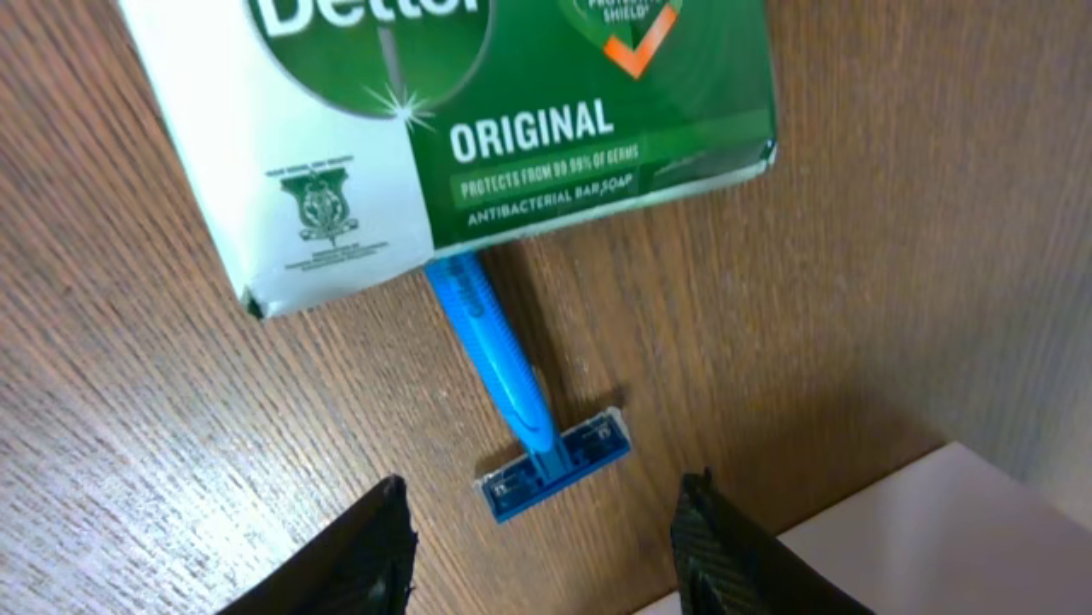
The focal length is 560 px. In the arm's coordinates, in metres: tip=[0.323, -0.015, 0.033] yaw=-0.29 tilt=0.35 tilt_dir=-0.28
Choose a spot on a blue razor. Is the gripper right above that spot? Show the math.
Blue razor: pixel (567, 455)
Spot straight below the gripper: (494, 403)
Offset right in the picture ≈ 0.019 m
Offset up in the picture ≈ -0.022 m
Picture right, in the arm's axes = (cos(yaw), sin(yaw)) = (cos(-0.29), sin(-0.29)) = (0.958, -0.286)
Picture up, in the arm's axes = (-sin(yaw), cos(yaw)) = (0.286, 0.958)
Move = offset right × picture right + offset up × picture up = 0.019 × (0.958, -0.286) + (-0.022) × (0.286, 0.958) = (0.012, -0.027) m
Target = tip + move = (0.323, -0.015) + (0.012, -0.027) = (0.335, -0.042) m
Length of the move = √(0.012² + (-0.027)²) = 0.030 m
Lined up (within 0.02 m)? 0.030 ≥ 0.02, so no
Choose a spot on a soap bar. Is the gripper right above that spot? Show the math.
Soap bar: pixel (406, 130)
Spot straight below the gripper: (494, 403)
Offset right in the picture ≈ -0.016 m
Offset up in the picture ≈ 0.062 m
Picture right, in the arm's axes = (cos(yaw), sin(yaw)) = (cos(-0.29), sin(-0.29)) = (0.958, -0.286)
Picture up, in the arm's axes = (-sin(yaw), cos(yaw)) = (0.286, 0.958)
Move = offset right × picture right + offset up × picture up = -0.016 × (0.958, -0.286) + 0.062 × (0.286, 0.958) = (0.002, 0.064) m
Target = tip + move = (0.323, -0.015) + (0.002, 0.064) = (0.325, 0.049) m
Length of the move = √(0.002² + 0.064²) = 0.064 m
Lined up (within 0.02 m)? 0.064 ≥ 0.02, so no
